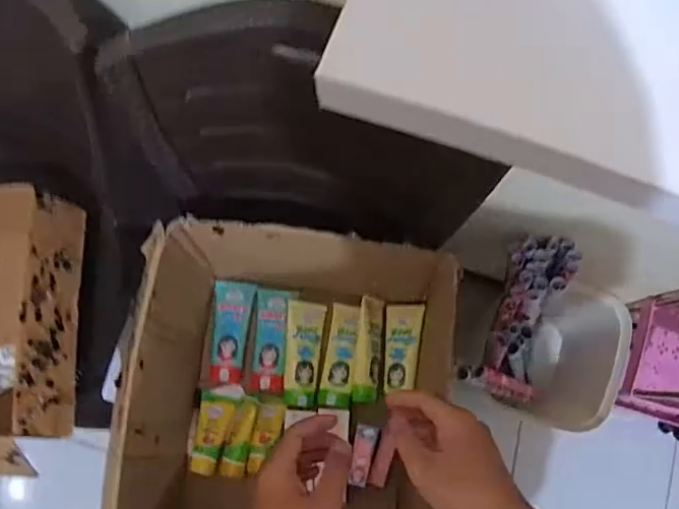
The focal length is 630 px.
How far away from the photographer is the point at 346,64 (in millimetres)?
310

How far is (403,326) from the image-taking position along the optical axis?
86.0cm

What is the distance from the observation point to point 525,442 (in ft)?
4.07

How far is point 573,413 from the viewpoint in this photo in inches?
41.18

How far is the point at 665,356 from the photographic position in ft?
3.31

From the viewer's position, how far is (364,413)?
2.658 feet
